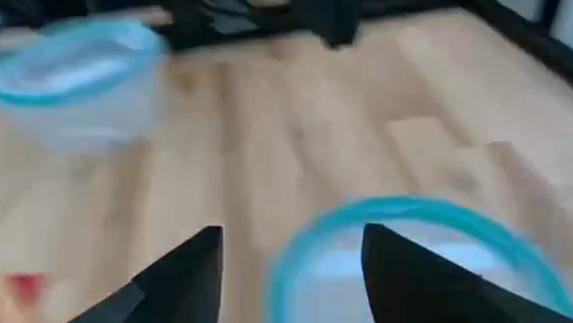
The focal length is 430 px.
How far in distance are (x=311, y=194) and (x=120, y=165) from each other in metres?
0.18

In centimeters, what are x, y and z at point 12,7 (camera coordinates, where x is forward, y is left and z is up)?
(49.9, 33.1, 18.7)

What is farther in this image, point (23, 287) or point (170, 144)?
point (170, 144)

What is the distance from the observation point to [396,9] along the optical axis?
590 millimetres

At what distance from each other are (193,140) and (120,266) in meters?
0.15

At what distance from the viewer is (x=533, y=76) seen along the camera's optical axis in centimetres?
45.1

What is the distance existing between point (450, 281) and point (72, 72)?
400 mm

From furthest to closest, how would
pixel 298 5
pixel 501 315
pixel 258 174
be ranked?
pixel 258 174
pixel 298 5
pixel 501 315

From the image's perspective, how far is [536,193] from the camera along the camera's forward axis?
1.074 feet

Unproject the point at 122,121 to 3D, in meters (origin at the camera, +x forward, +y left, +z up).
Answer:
(0.403, 0.156, 0.038)

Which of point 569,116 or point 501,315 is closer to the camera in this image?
point 501,315

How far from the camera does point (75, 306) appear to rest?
0.27 metres

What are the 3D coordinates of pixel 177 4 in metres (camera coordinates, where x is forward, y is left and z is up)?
(0.551, 0.141, 0.202)

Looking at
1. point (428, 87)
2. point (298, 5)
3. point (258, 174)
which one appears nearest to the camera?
point (298, 5)

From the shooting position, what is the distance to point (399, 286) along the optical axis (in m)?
0.09

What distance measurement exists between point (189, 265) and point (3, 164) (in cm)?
41.6

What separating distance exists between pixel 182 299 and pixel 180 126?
37.8cm

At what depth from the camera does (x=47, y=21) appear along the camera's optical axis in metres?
0.52

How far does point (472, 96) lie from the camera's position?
432mm

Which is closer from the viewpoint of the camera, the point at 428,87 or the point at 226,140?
the point at 226,140

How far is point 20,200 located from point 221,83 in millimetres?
238

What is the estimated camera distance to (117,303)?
6.4cm

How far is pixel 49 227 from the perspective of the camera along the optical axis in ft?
1.09
